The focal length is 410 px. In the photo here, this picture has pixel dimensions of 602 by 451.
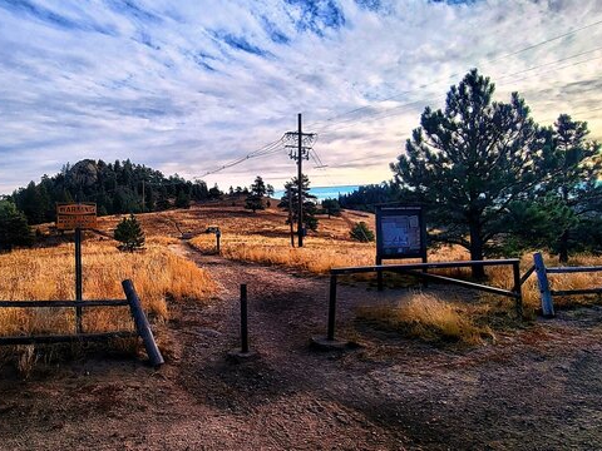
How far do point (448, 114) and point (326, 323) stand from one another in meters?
8.94

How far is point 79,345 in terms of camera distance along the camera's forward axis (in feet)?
18.2

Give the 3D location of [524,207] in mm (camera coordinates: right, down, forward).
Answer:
(6107, -499, 12283)

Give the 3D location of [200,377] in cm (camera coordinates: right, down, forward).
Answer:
(-136, 203, 525)

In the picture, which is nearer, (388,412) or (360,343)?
(388,412)

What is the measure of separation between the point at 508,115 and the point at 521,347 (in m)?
8.81

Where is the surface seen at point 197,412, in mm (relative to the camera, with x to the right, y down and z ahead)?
(-1138, 2035, 4271)

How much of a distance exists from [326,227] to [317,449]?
62.7 m

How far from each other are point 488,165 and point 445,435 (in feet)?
34.6

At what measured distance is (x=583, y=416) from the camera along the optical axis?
4443 millimetres

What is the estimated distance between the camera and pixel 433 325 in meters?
7.32

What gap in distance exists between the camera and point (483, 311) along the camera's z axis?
8674 mm

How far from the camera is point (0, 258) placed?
74.2 ft

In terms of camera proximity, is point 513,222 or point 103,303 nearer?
point 103,303

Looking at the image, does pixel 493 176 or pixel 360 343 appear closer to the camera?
pixel 360 343

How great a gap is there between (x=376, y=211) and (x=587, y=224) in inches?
493

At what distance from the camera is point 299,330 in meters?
7.68

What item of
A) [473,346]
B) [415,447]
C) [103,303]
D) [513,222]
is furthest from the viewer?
[513,222]

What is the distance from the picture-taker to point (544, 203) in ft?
41.9

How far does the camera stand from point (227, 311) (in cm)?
896

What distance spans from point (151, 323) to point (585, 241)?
1956 cm

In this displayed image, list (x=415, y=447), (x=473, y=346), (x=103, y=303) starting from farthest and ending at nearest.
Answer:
(x=473, y=346), (x=103, y=303), (x=415, y=447)

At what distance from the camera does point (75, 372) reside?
16.4 feet
